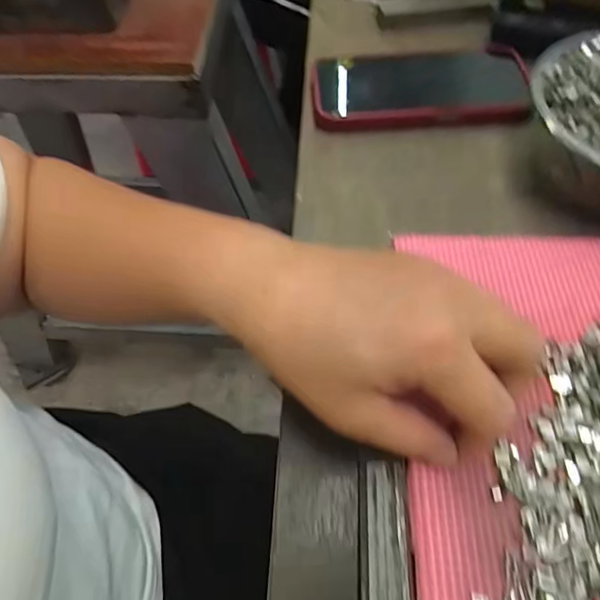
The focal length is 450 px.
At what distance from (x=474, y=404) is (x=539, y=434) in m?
0.067

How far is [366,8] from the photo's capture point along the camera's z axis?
0.442 m

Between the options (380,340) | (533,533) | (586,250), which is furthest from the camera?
(586,250)

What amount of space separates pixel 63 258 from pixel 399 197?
21.7 cm

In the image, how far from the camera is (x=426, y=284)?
17.5cm

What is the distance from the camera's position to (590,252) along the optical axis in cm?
26.8

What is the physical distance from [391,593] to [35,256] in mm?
245

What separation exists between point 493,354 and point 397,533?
0.086 m

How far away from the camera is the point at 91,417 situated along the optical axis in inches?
15.65

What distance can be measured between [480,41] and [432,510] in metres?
0.378

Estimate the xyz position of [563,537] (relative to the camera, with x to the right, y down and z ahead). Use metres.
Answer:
(0.110, 0.099, 0.189)

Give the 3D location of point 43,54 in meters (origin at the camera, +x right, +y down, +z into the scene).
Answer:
(-0.282, -0.270, 0.498)

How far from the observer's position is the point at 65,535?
0.830 ft

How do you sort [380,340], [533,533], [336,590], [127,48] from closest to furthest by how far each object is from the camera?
[380,340] → [533,533] → [336,590] → [127,48]

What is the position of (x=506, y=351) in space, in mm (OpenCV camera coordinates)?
(80, 20, 175)

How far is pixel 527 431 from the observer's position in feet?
0.691

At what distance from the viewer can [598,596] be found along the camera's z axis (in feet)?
0.579

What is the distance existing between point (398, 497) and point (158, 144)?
507 millimetres

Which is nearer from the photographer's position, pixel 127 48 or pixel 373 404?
pixel 373 404

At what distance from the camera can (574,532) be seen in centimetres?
18.9

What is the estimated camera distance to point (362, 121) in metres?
0.339

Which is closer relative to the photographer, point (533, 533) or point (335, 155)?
point (533, 533)
